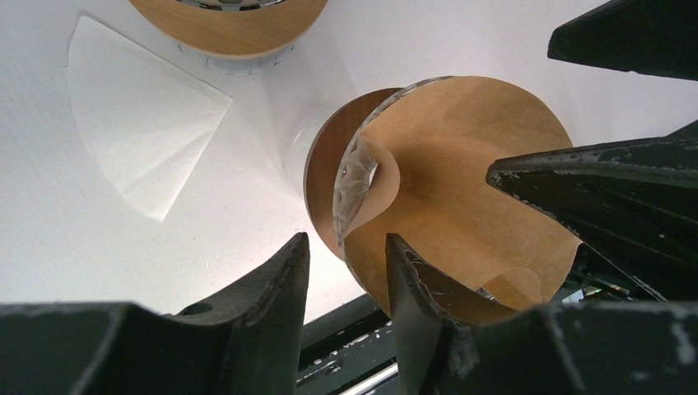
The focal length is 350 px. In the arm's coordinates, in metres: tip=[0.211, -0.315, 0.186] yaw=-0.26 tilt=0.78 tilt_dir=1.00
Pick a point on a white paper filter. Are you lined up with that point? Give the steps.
White paper filter: pixel (149, 111)
Going straight down, the gripper lands at: (347, 240)
Error right in the picture ≈ -0.110 m
Error up in the picture ≈ 0.068 m
Picture right, in the arm's axes = (cos(yaw), sin(yaw)) = (cos(-0.26), sin(-0.26)) = (0.966, -0.257)
Picture up, in the arm's axes = (-sin(yaw), cos(yaw)) = (0.257, 0.966)
Move = error right * picture right + error up * picture up = -0.110 * (0.966, -0.257) + 0.068 * (0.257, 0.966) = (-0.089, 0.094) m
Goal = tip + move = (0.211, -0.315) + (-0.089, 0.094) = (0.122, -0.221) m
Length of the move = sqrt((-0.089)^2 + 0.094^2) = 0.129 m
Lined up (within 0.02 m)? 0.129 >= 0.02, so no
